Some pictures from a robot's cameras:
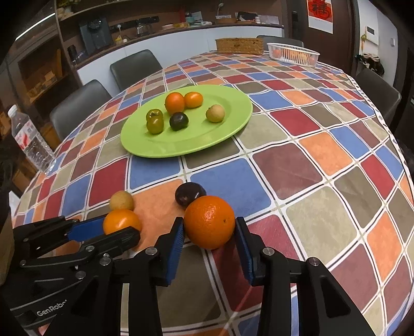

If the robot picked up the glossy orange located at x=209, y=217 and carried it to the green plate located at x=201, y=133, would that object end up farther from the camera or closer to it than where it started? Farther
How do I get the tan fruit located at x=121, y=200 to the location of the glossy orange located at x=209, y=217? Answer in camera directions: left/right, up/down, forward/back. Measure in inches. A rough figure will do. Right: 4 inches, down: 0 inches and back: 2 inches
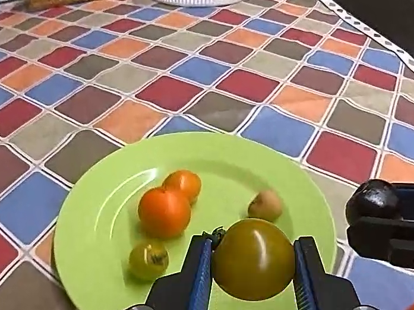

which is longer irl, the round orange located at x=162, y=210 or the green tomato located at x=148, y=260 The round orange
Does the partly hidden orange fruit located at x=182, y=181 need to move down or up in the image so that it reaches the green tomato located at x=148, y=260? Down
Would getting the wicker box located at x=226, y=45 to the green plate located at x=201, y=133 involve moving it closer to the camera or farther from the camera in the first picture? Closer
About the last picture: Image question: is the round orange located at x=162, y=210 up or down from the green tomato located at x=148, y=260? Up
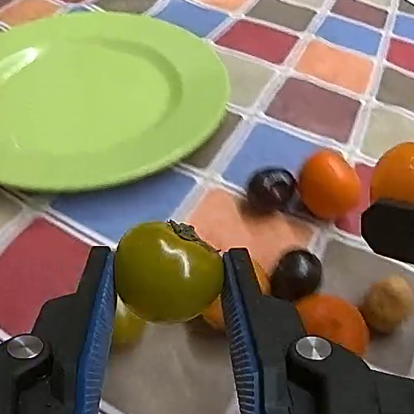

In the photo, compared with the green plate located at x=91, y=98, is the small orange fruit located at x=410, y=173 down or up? Down
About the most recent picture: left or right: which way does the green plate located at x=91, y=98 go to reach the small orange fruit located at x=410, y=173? Right
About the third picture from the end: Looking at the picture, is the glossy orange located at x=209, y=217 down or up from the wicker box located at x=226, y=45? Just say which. Down
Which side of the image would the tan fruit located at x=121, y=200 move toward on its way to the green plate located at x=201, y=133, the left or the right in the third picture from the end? Right
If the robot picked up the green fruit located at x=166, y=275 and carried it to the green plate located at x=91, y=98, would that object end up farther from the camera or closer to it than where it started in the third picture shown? Farther
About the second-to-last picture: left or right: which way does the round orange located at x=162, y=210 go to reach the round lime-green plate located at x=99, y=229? Left
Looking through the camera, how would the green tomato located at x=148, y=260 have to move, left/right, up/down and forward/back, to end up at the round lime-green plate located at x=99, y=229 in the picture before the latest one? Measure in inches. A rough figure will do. Left: 2 inches, up: 1 inch and forward: 1 inch
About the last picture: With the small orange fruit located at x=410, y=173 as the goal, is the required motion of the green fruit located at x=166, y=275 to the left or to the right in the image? Right
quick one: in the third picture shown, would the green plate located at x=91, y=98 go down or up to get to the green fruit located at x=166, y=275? Down
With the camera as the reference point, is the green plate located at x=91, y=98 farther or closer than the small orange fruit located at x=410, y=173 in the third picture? Farther
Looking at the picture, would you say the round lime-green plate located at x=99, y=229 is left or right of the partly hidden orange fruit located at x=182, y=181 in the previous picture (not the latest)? Left
